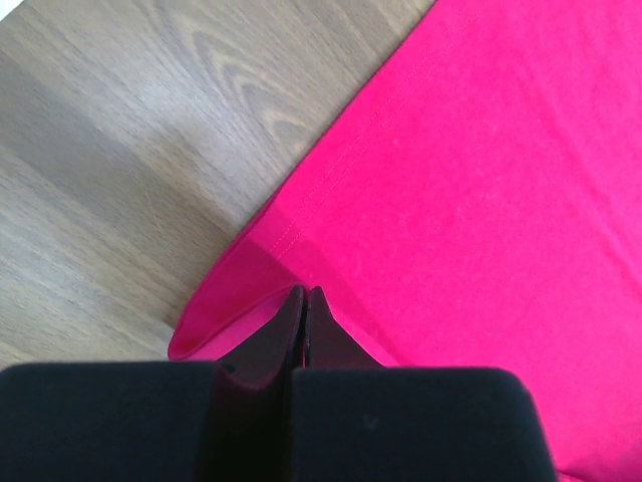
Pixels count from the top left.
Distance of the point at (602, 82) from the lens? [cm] I'd say 25.9 cm.
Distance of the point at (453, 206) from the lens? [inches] It's about 9.3 in away.
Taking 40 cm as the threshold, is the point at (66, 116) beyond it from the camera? no
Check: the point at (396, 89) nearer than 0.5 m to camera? yes
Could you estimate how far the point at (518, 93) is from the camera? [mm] About 237 mm from the camera.
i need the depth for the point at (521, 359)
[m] Roughly 0.289 m from the viewpoint.
